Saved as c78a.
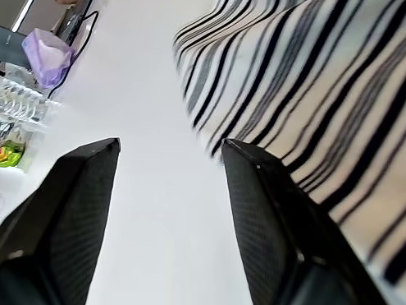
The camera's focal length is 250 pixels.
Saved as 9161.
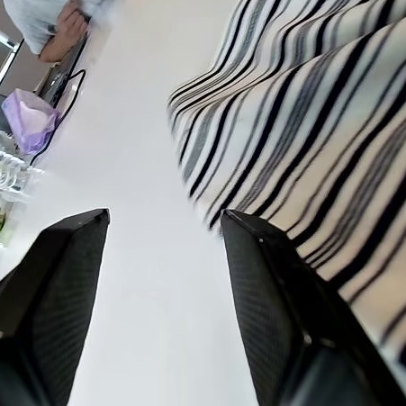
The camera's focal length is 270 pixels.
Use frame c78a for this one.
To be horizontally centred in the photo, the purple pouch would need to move right.
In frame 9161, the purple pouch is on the left.
